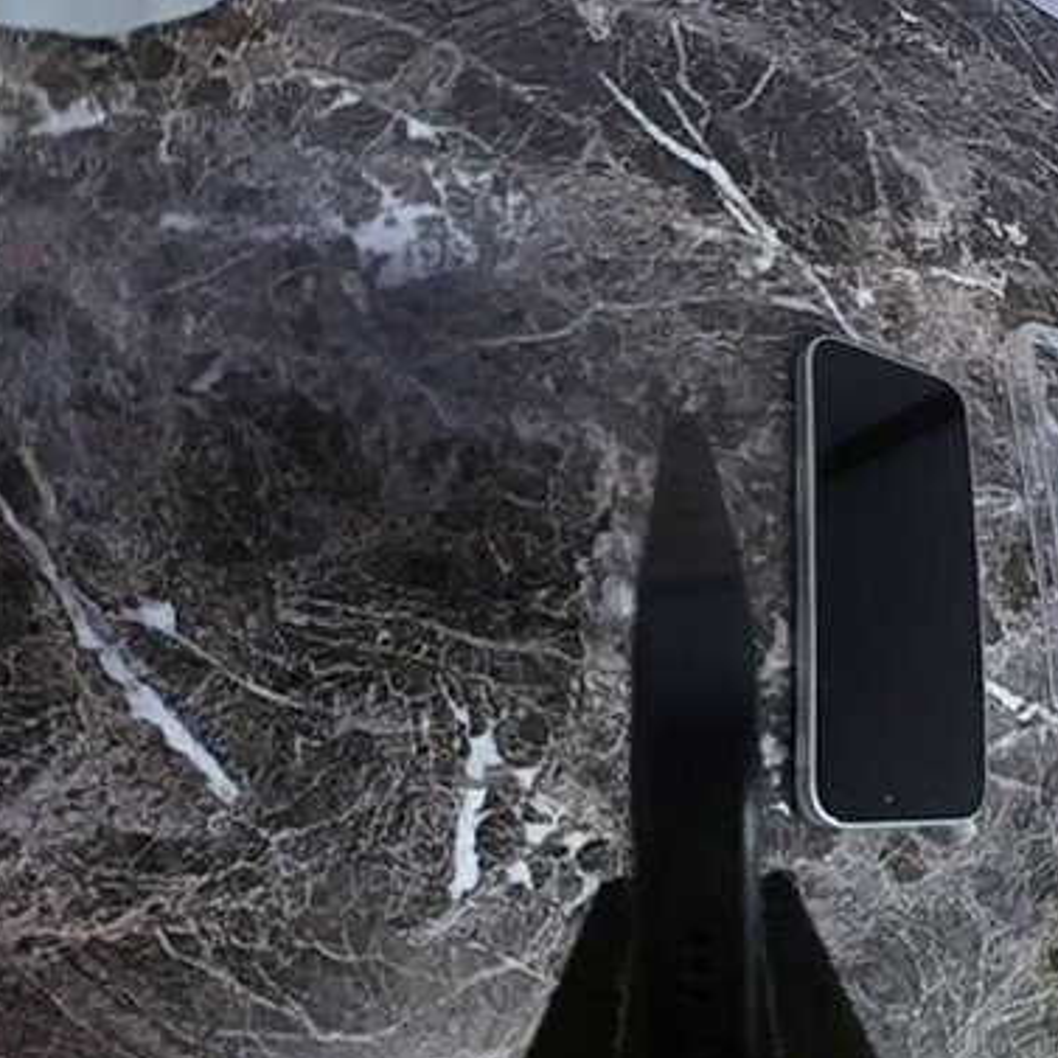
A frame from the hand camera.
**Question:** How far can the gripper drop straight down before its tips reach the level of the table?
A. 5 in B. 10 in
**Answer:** A. 5 in

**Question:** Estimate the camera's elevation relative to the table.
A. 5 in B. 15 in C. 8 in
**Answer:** C. 8 in

